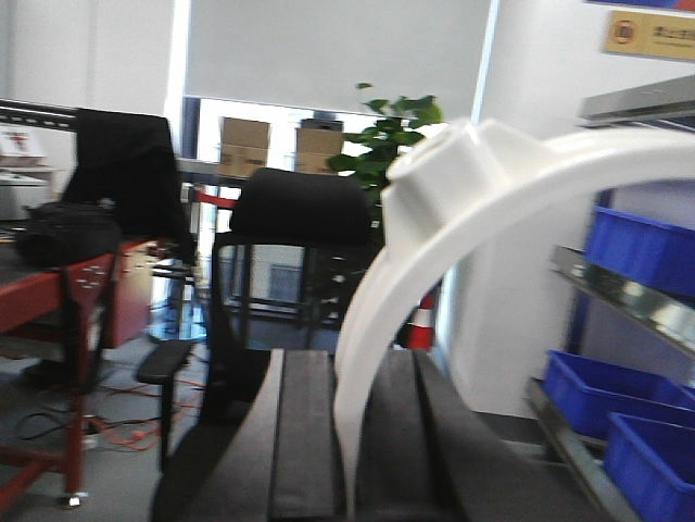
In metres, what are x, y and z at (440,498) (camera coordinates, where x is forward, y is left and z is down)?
(0.077, -0.013, 0.036)

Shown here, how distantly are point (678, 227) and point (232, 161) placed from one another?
6.630 ft

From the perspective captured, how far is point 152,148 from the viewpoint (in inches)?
71.43

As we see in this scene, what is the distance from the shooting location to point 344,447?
0.285ft

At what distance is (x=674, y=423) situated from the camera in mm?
1715

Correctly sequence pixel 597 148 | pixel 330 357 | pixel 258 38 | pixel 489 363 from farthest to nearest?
pixel 258 38, pixel 489 363, pixel 330 357, pixel 597 148

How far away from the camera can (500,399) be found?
7.593 feet

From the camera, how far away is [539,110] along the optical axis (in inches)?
81.55

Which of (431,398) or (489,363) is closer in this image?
(431,398)

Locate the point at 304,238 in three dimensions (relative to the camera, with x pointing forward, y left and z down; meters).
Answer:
(1.567, 0.119, -0.015)

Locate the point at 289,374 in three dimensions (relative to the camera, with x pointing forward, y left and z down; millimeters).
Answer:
(99, 10, 24)

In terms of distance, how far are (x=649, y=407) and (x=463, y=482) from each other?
1.983 m

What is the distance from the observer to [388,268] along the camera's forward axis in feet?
0.310

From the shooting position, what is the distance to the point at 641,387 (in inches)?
79.77

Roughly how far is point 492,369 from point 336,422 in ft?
7.695

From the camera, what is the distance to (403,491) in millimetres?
78

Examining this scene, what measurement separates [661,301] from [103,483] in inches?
69.24

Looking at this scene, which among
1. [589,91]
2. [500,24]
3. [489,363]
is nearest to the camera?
[589,91]

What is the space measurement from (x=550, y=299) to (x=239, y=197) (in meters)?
1.362

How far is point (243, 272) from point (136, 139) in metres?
0.633

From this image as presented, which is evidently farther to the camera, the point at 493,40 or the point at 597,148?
the point at 493,40

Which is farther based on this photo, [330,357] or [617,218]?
[617,218]

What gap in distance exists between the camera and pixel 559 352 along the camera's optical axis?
2.052 meters
